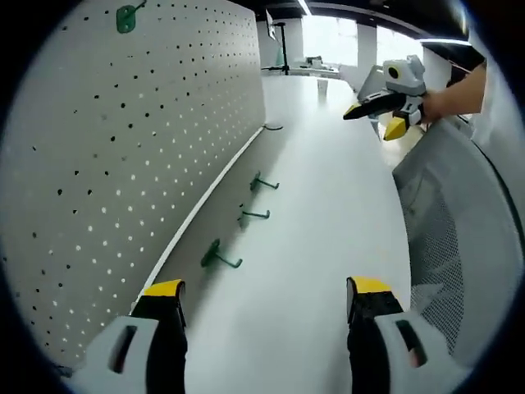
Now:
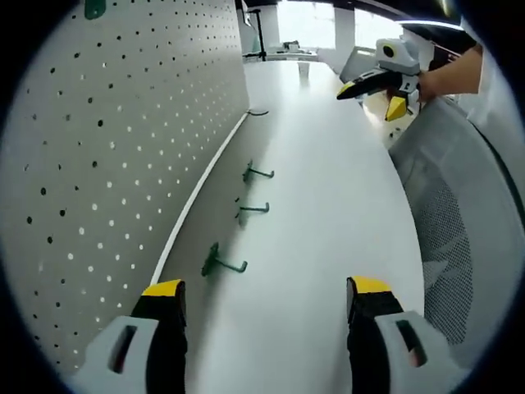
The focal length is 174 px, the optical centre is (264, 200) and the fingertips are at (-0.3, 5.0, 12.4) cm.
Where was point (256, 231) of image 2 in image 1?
[256, 233]
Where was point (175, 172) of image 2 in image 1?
[181, 185]
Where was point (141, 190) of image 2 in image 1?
[146, 200]
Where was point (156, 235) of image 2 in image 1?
[156, 241]
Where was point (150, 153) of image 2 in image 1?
[158, 166]
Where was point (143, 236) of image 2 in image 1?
[144, 240]
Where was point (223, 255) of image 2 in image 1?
[223, 251]
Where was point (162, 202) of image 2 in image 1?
[166, 212]
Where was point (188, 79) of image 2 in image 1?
[208, 93]
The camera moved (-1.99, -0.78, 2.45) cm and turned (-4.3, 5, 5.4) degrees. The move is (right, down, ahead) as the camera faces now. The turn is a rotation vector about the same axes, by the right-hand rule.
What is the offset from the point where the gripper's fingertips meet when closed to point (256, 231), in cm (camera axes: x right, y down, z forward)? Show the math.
In image 1: (256, 233)
Lens distortion: small
With the camera's turn undone = (256, 233) rotated by (4.3, -5, -5.4) degrees = (243, 221)
Shift in x = 243 - 256 = -13 px
Pixels from centre = 243 - 264 = -21 px
Depth = (focal length * move right - pixels from centre * move ahead) / shift = (174 * (-1.99) - (-21) * 2.45) / (-13) = (-346.26 - (-51.45)) / (-13) = -294.81 / (-13) = 22.7 cm
Right of the camera = (x - centre x) * depth / focal length = (256 - 264) * 22.7 / 174 = -1.0 cm
Down from the camera = (y - centre y) * depth / focal length = (231 - 200) * 22.7 / 174 = 4.0 cm
Offset = (right, down, depth) - fingertips = (-1.0, 4.0, 22.7) - (-0.3, 5.0, 12.4) = (-0.7, -1.0, 10.3) cm
Would the fingertips close on that exact spot? no
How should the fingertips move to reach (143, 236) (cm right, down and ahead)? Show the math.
In image 1: (144, 240)
Lens distortion: too large to triangulate
Estimated depth: about 16.2 cm
Right of the camera: about -14.0 cm
Down from the camera: about 4.2 cm
Offset = (right, down, depth) - fingertips = (-14.0, 4.2, 16.2) - (-0.3, 5.0, 12.4) = (-13.7, -0.8, 3.8) cm
Would the fingertips close on that exact spot? no
